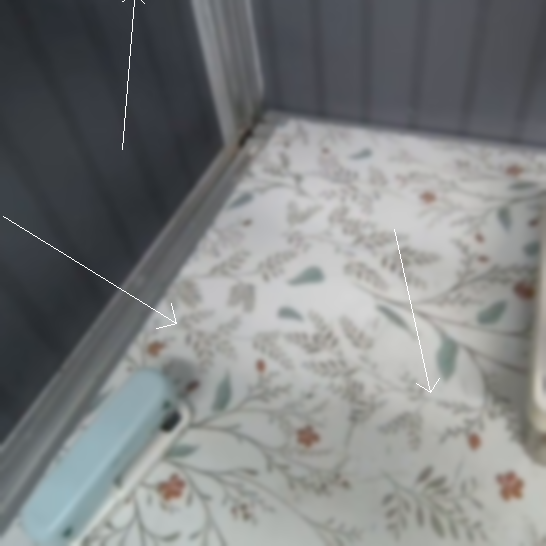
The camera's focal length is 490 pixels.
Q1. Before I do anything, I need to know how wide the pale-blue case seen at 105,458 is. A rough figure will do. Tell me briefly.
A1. Maybe 5 cm.

